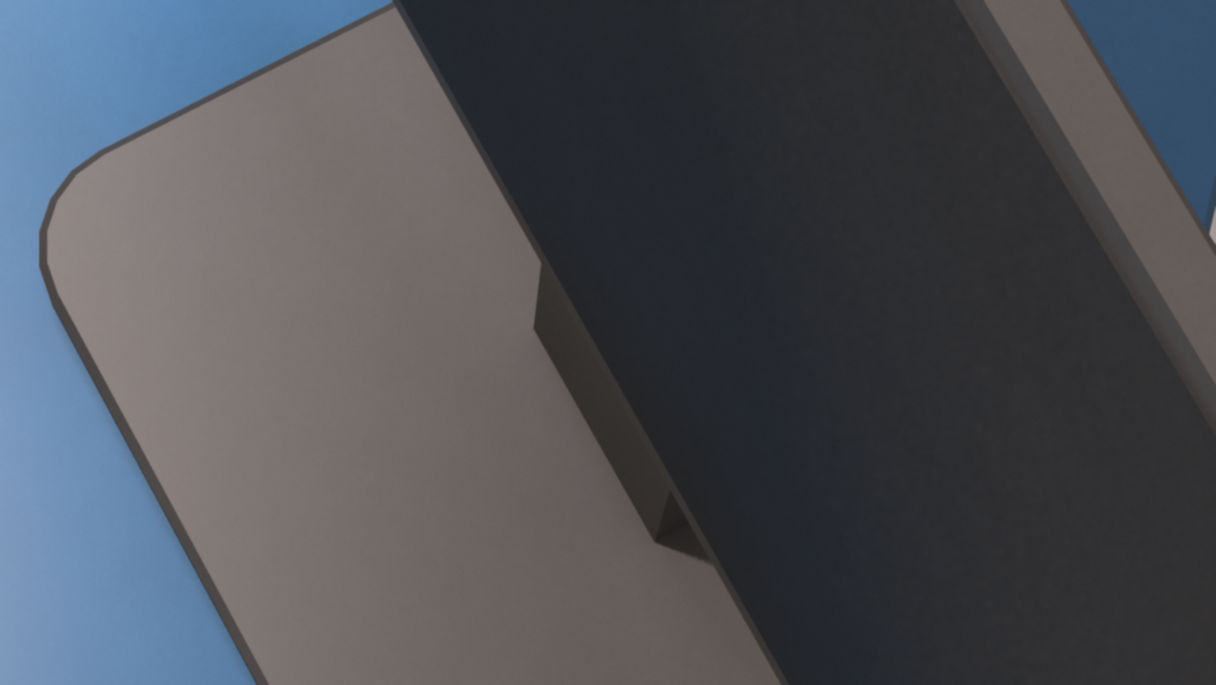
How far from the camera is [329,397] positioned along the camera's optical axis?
2.925ft

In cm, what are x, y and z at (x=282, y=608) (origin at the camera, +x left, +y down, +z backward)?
(7.1, 5.8, -87.9)

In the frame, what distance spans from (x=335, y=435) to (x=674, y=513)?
0.261 ft

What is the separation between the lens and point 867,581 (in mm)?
644

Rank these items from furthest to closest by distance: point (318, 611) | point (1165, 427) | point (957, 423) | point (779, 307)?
1. point (318, 611)
2. point (779, 307)
3. point (957, 423)
4. point (1165, 427)

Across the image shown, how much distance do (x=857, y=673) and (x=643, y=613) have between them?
198mm

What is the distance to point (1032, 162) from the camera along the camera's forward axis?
1.473 feet

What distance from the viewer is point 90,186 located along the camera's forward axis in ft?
2.96

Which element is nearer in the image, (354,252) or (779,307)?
(779,307)

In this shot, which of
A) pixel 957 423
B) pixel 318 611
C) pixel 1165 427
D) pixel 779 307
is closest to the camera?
pixel 1165 427

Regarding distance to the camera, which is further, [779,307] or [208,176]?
[208,176]

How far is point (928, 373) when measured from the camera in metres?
0.54

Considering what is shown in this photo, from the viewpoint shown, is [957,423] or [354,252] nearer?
[957,423]

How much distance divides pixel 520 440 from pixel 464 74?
150 mm

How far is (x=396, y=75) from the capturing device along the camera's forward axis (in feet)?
2.99

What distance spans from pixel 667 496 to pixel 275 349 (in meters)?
0.10

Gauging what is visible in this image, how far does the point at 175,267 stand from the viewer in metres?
0.90

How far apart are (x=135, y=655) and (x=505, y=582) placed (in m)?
0.08

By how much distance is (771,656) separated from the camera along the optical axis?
76.1cm

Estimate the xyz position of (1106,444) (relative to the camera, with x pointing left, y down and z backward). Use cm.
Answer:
(-5.9, 1.2, -47.7)

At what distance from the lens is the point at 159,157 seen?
903 millimetres

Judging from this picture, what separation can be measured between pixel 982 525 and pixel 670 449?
201 mm

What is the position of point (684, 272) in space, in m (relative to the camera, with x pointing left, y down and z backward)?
(-0.012, -0.011, -0.659)
